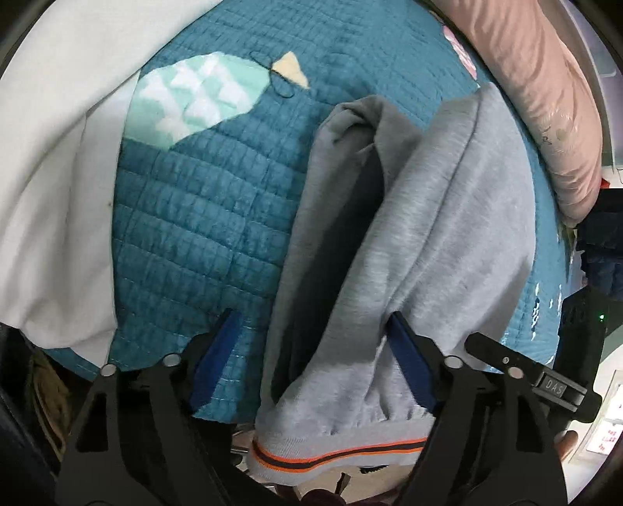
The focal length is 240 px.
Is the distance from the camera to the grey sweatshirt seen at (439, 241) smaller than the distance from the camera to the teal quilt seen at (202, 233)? Yes
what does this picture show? A wrist-camera view of a two-fingered gripper over a grey garment lying on a blue quilted cover.
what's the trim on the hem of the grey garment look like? It has orange and black stripes running along the band.
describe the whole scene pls A grey garment lies loosely folded on a teal-blue quilted cover, with black gripper fingers with blue tips reaching in from the bottom. A pale cloth hangs over the left side and a pink pillow-like item sits at the upper right. Another black device with a small green light is visible on the right.
